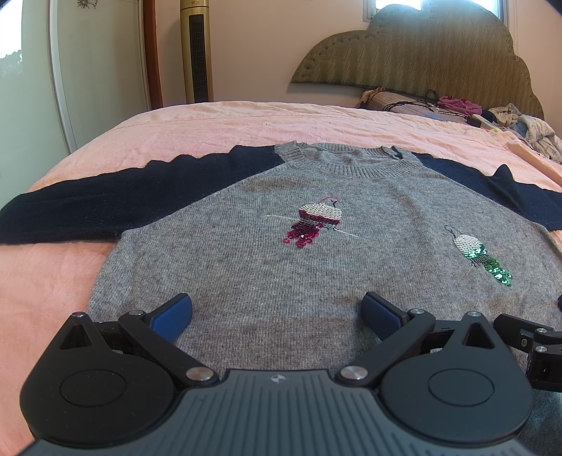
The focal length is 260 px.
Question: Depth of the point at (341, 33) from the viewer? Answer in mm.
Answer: 1010

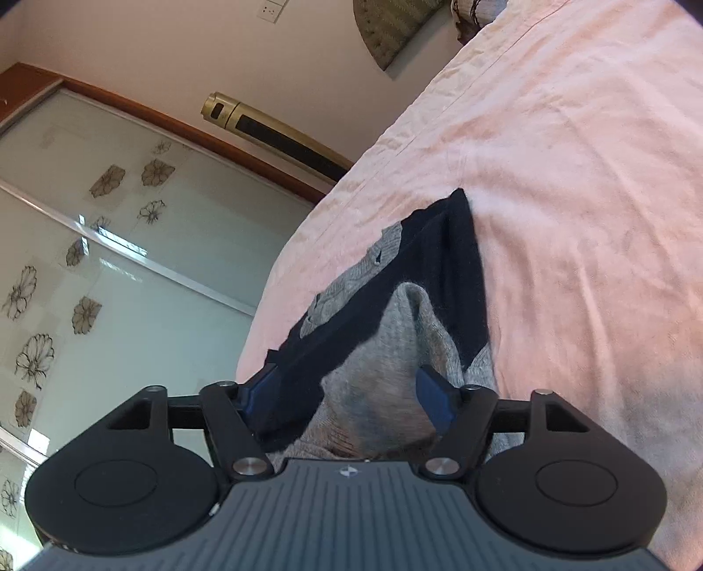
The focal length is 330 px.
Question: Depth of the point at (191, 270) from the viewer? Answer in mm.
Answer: 1101

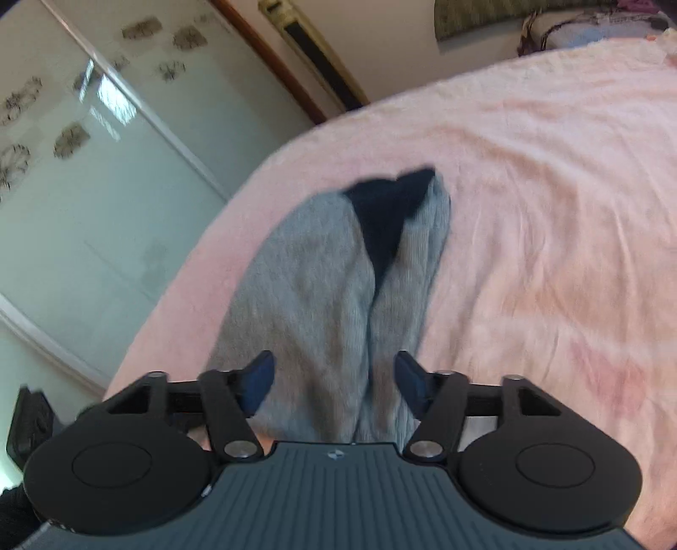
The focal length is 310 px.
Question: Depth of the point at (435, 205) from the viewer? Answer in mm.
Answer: 248

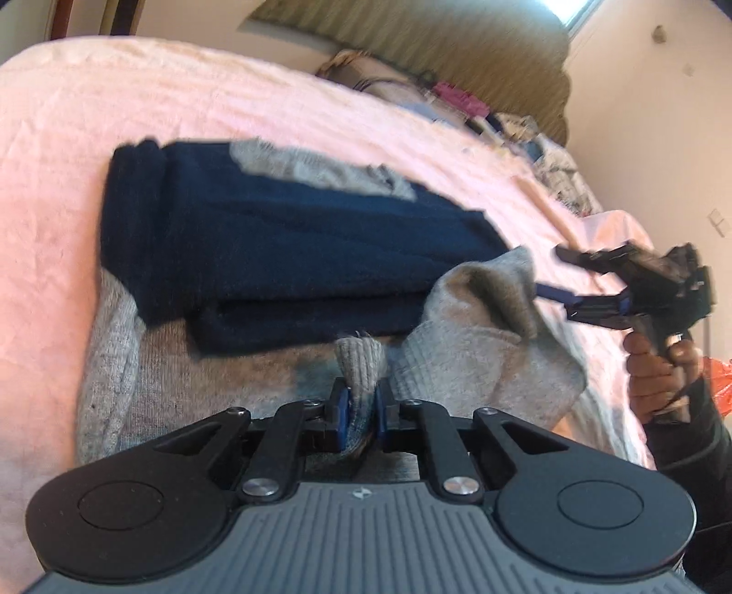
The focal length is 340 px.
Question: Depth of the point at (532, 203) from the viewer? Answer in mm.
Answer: 645

